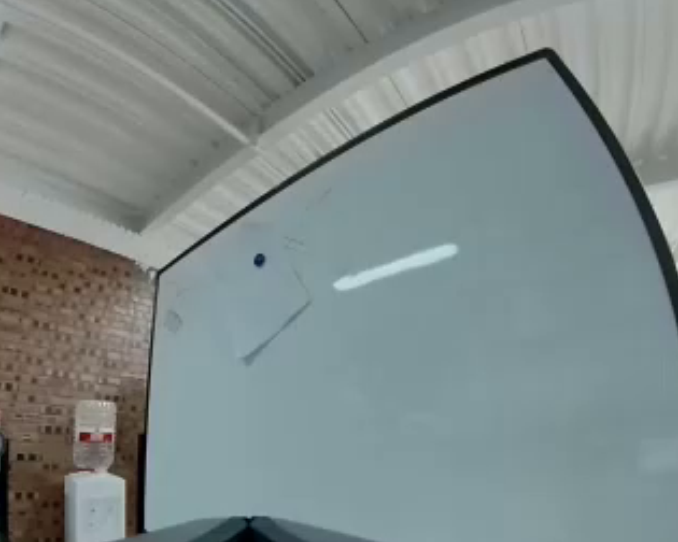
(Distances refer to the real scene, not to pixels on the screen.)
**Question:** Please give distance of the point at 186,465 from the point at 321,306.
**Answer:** Roughly 20.3 in.

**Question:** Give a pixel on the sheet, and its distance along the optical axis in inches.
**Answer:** 263,302, 25.4 in

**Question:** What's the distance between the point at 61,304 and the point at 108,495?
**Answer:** Roughly 49.2 in.

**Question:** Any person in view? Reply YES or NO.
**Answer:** NO.

